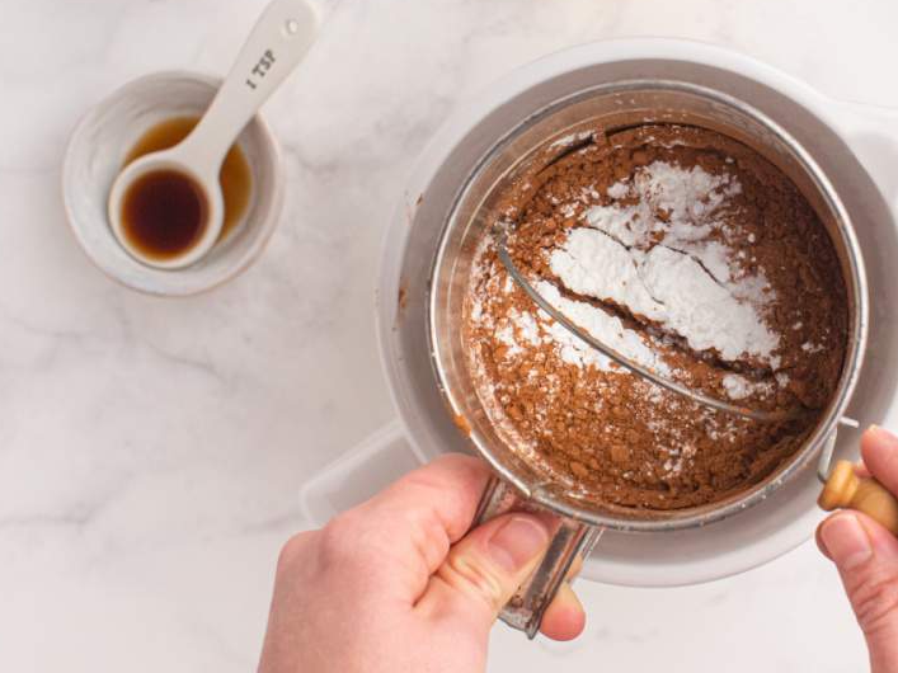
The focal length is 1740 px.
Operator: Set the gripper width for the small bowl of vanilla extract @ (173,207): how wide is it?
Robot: 7.5cm wide.
